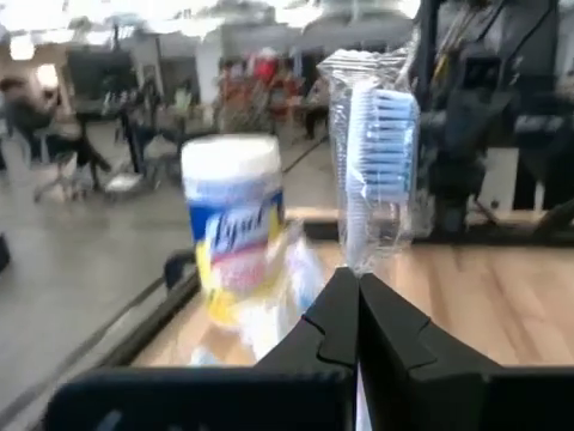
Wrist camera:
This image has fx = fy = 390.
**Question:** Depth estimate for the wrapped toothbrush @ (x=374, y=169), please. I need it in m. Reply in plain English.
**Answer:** Roughly 0.09 m.

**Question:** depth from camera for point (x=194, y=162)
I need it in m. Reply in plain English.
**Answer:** I'd say 0.40 m.

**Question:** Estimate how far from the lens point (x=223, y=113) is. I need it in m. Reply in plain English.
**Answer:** Somewhere near 4.36 m.

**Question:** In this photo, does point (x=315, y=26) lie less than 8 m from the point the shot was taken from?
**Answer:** Yes.

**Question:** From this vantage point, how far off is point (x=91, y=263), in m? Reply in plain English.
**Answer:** Roughly 2.65 m.

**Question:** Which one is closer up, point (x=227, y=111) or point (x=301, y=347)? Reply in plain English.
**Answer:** Point (x=301, y=347) is closer to the camera.

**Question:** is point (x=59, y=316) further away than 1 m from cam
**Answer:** Yes.

